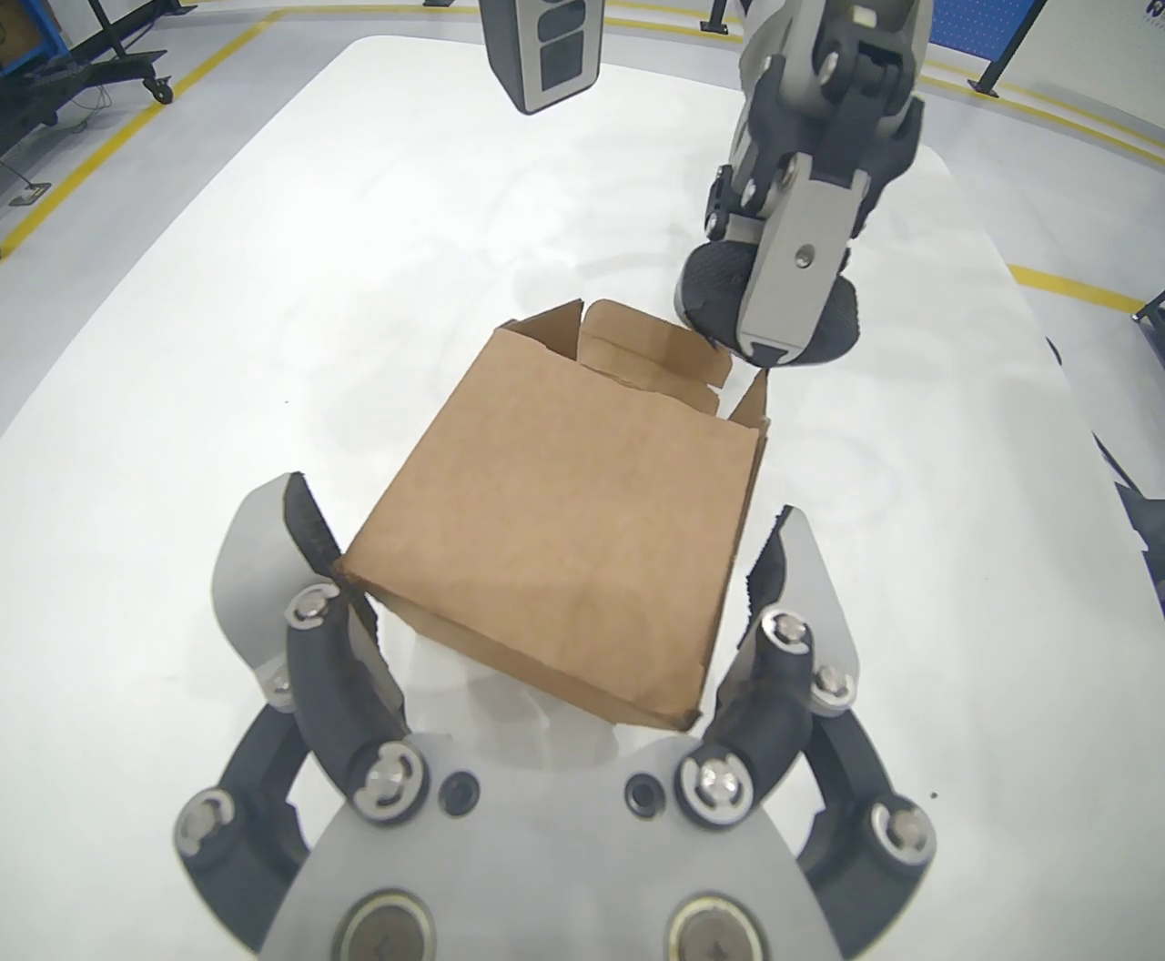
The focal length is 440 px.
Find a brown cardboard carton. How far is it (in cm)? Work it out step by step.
Pixel: (563, 474)
Opposite edges: (430, 425), (732, 564)
Size in the image = sqrt((732 - 430)^2 + (564 - 425)^2) = 332 px
Actual size ≈ 8.0 cm
Distance from the camera = focal length * actual size / size in the image = 440 * 8.0 / 332 = 10.6 cm
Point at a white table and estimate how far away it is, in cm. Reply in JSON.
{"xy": [273, 301], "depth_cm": 23.2}
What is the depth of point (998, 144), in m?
1.740
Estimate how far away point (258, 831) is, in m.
0.063
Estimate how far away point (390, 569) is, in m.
0.092
